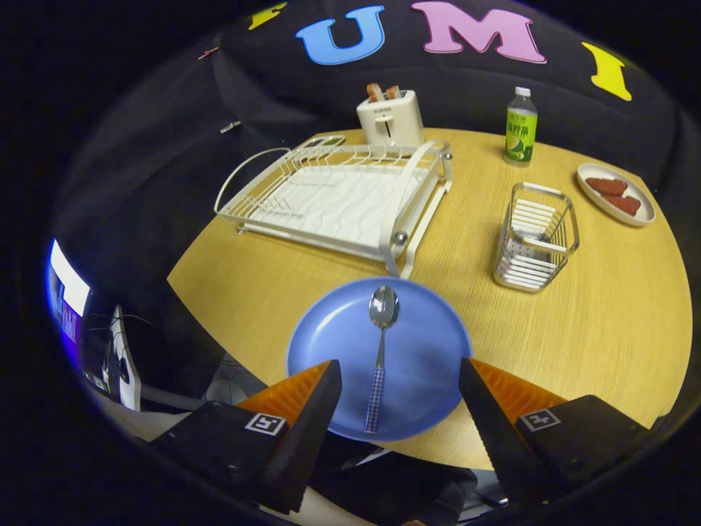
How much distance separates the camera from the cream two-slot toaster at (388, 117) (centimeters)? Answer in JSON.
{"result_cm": 37.1}
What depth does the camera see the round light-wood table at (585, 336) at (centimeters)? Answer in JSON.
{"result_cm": 14.8}
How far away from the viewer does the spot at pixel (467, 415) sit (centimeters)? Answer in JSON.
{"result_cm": 16.1}
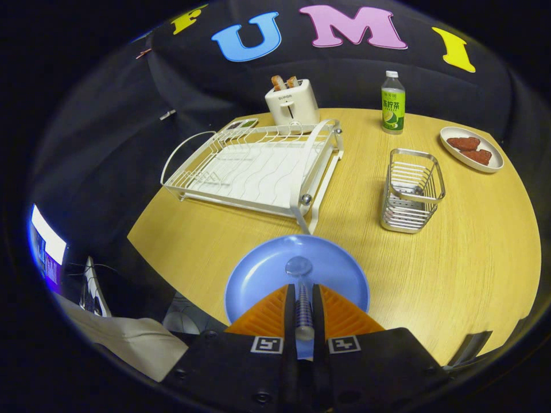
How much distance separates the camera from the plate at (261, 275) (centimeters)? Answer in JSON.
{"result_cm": 26.0}
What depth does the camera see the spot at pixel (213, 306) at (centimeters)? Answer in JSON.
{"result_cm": 26.0}
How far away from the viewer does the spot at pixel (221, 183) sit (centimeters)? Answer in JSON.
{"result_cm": 44.5}
